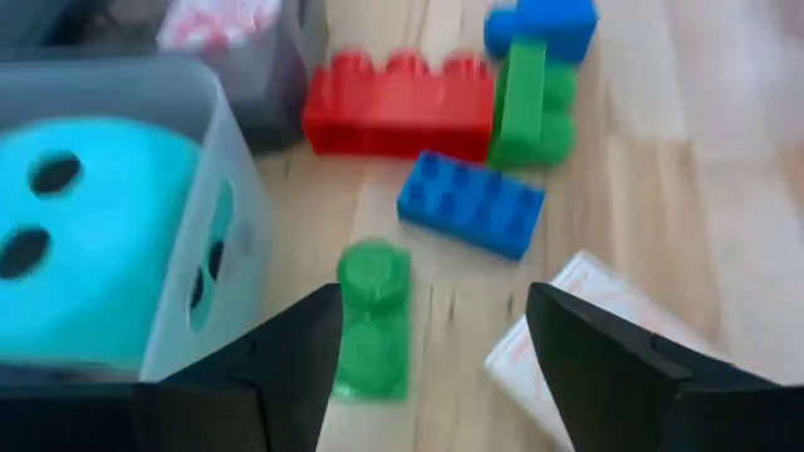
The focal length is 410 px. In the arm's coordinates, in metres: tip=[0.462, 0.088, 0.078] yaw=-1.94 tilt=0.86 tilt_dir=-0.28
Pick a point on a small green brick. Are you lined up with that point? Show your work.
Small green brick: at (371, 319)
Where the gripper would land, going straight down: (446, 362)
Gap right in the picture: about -0.030 m
Gap up in the picture: about 0.013 m
Picture right, in the arm's axes = (cos(yaw), sin(yaw)) = (cos(-1.94), sin(-1.94)) = (-0.361, -0.933)
Picture up, in the arm's axes = (-sin(yaw), cos(yaw)) = (0.933, -0.361)
Move = gap right * picture right + gap up * picture up = -0.030 * (-0.361, -0.933) + 0.013 * (0.933, -0.361) = (0.023, 0.023) m
Target = tip + move = (0.462, 0.088) + (0.023, 0.023) = (0.485, 0.111) m
Length of the move = sqrt(0.023^2 + 0.023^2) = 0.033 m
Lined up (within 0.02 m)? 0.033 >= 0.02, so no
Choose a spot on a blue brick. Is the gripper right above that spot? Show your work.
Blue brick: at (471, 200)
Where the gripper would land, going straight down: (446, 362)
Gap right in the picture: about 0.015 m
Gap up in the picture: about 0.069 m
Picture right, in the arm's axes = (cos(yaw), sin(yaw)) = (cos(-1.94), sin(-1.94)) = (-0.361, -0.933)
Picture up, in the arm's axes = (-sin(yaw), cos(yaw)) = (0.933, -0.361)
Move = gap right * picture right + gap up * picture up = 0.015 * (-0.361, -0.933) + 0.069 * (0.933, -0.361) = (0.059, -0.039) m
Target = tip + move = (0.462, 0.088) + (0.059, -0.039) = (0.521, 0.049) m
Length of the move = sqrt(0.059^2 + (-0.039)^2) = 0.071 m
Lined up (within 0.02 m)? 0.071 >= 0.02, so no
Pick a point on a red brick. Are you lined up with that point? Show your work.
Red brick: at (401, 103)
Where the gripper would land, going straight down: (446, 362)
Gap right in the picture: about -0.016 m
Gap up in the picture: about 0.119 m
Picture right, in the arm's axes = (cos(yaw), sin(yaw)) = (cos(-1.94), sin(-1.94)) = (-0.361, -0.933)
Picture up, in the arm's axes = (-sin(yaw), cos(yaw)) = (0.933, -0.361)
Move = gap right * picture right + gap up * picture up = -0.016 * (-0.361, -0.933) + 0.119 * (0.933, -0.361) = (0.117, -0.028) m
Target = tip + move = (0.462, 0.088) + (0.117, -0.028) = (0.579, 0.060) m
Length of the move = sqrt(0.117^2 + (-0.028)^2) = 0.120 m
Lined up (within 0.02 m)? 0.120 >= 0.02, so no
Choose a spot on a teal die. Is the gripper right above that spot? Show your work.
Teal die: at (87, 256)
Where the gripper would land, going straight down: (446, 362)
Gap right in the picture: about -0.103 m
Gap up in the picture: about 0.014 m
Picture right, in the arm's axes = (cos(yaw), sin(yaw)) = (cos(-1.94), sin(-1.94)) = (-0.361, -0.933)
Picture up, in the arm's axes = (-sin(yaw), cos(yaw)) = (0.933, -0.361)
Move = gap right * picture right + gap up * picture up = -0.103 * (-0.361, -0.933) + 0.014 * (0.933, -0.361) = (0.050, 0.091) m
Target = tip + move = (0.462, 0.088) + (0.050, 0.091) = (0.512, 0.179) m
Length of the move = sqrt(0.050^2 + 0.091^2) = 0.104 m
Lined up (within 0.02 m)? 0.104 >= 0.02, so no
